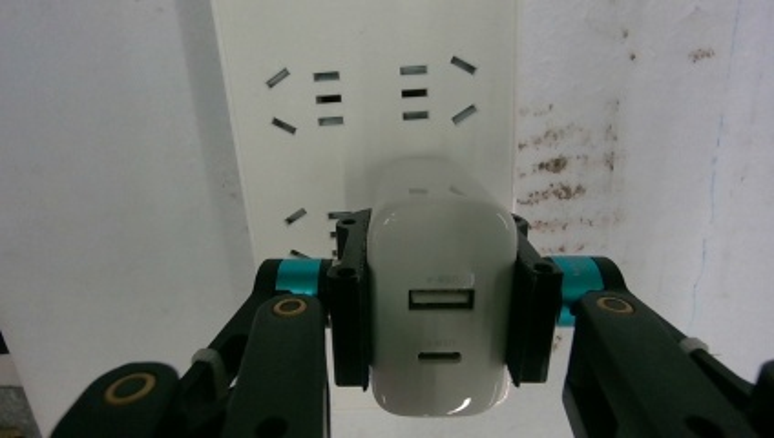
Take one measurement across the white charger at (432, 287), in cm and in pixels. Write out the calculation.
Actual size ≈ 2.9 cm
Edges: (371, 287), (510, 287)
Size in the image = 510 - 371 = 139 px
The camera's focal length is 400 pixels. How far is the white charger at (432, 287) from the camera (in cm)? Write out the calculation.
Distance from the camera = focal length × actual size / size in the image = 400 × 2.9 / 139 = 8.3 cm
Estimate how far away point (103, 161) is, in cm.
15.4
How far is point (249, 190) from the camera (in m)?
0.13
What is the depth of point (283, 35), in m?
0.11
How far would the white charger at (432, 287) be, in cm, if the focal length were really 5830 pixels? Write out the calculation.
Distance from the camera = focal length × actual size / size in the image = 5830 × 2.9 / 139 = 121.6 cm
